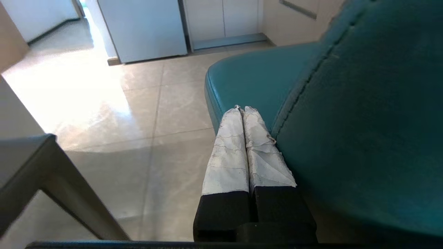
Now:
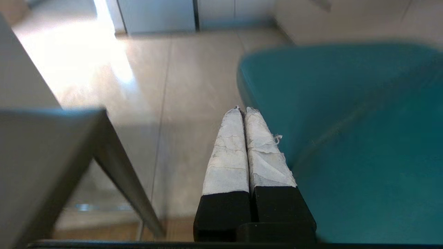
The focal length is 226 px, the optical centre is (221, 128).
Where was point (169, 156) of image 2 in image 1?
[160, 182]
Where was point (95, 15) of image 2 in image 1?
[91, 46]
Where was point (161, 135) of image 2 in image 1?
[151, 160]
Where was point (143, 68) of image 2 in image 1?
[135, 93]
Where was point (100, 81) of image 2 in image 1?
[92, 109]
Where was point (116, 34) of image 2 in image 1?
[110, 63]
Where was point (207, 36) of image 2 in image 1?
[198, 57]
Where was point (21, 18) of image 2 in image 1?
[22, 57]
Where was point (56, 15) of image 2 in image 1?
[54, 51]
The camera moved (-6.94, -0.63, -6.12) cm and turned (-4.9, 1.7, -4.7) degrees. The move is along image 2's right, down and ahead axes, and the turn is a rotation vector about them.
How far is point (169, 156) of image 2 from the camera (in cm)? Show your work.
In image 1: (160, 182)
Lens distortion: small
Corrected for the turn = (160, 182) rotated by (4.9, -1.7, 4.7) degrees = (150, 157)
Disparity in x = 150 - 169 = -19 px
Pixels from centre = 150 - 221 = -71 px
Depth = (focal length × move right - pixels from centre × move ahead) / disparity = (226 × (-6.94) - (-71) × (-6.12)) / (-19) = (-1568.44 - 434.52) / (-19) = -2002.96 / (-19) = 105.4 cm
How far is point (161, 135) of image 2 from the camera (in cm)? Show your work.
In image 1: (151, 160)
Lens distortion: small
Corrected for the turn = (151, 160) rotated by (4.9, -1.7, 4.7) degrees = (143, 135)
Disparity in x = 143 - 161 = -18 px
Pixels from centre = 143 - 221 = -78 px
Depth = (focal length × move right - pixels from centre × move ahead) / disparity = (226 × (-6.94) - (-78) × (-6.12)) / (-18) = (-1568.44 - 477.36) / (-18) = -2045.8 / (-18) = 113.7 cm
